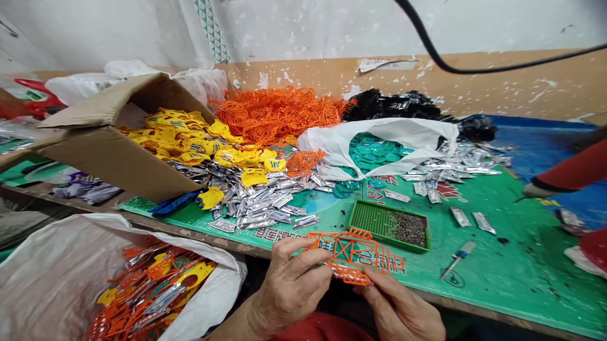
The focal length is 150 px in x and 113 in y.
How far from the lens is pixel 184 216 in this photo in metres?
0.36

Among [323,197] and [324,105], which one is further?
[324,105]

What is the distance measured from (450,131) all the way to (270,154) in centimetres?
50.9

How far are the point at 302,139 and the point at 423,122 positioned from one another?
0.36m

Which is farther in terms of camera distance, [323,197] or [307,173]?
[307,173]

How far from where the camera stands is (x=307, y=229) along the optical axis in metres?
0.32

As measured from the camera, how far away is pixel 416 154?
43.7 cm

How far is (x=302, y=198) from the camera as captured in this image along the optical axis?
1.265 ft

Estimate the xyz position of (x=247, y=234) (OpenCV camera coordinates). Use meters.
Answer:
(-0.104, 0.174, 0.317)

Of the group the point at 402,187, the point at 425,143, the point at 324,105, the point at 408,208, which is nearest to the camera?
the point at 408,208

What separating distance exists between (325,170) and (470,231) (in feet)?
1.13

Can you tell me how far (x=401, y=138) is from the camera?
19.56 inches

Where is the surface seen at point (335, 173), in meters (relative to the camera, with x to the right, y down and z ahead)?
(0.111, 0.003, 0.424)

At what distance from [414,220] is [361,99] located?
62.5cm

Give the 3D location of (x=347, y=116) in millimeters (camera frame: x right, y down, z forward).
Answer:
(206, -306, 614)

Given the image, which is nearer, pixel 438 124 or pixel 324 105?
pixel 438 124

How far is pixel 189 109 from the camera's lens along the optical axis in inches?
18.53

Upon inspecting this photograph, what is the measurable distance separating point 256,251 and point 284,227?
75 millimetres

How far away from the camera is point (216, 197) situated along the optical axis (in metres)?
0.37

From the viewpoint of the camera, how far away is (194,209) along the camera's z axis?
376mm

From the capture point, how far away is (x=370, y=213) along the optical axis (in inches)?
13.04

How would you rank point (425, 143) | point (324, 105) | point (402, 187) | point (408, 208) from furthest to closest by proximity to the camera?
point (324, 105), point (425, 143), point (402, 187), point (408, 208)

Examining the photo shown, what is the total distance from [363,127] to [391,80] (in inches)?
18.27
